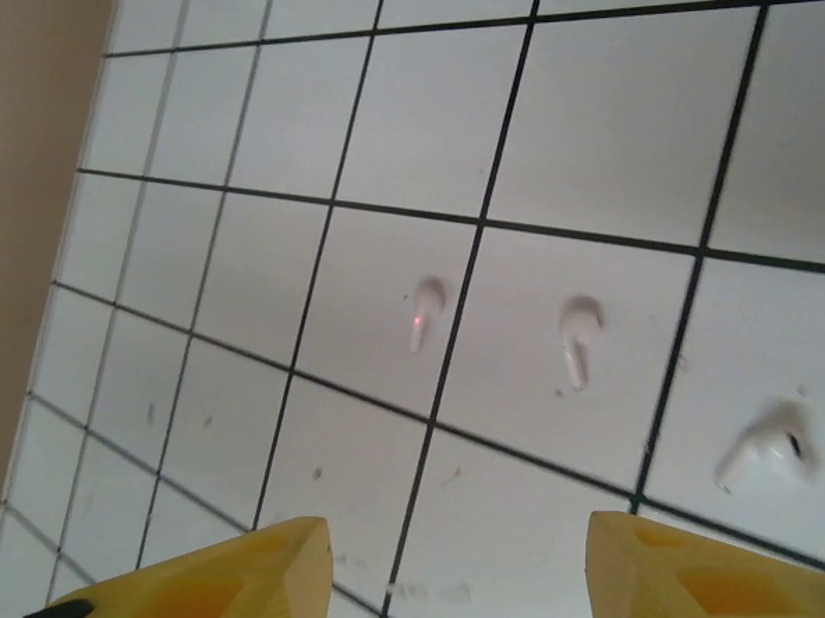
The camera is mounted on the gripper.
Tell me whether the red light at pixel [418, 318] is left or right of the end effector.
left
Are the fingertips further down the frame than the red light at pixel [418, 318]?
yes
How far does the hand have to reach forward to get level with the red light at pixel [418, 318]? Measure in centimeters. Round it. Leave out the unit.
19
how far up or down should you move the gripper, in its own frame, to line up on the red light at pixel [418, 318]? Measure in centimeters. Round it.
4 down
